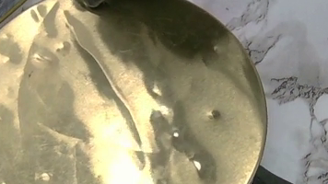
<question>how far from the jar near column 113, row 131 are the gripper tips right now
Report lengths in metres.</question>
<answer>Looks like 0.060 m.</answer>
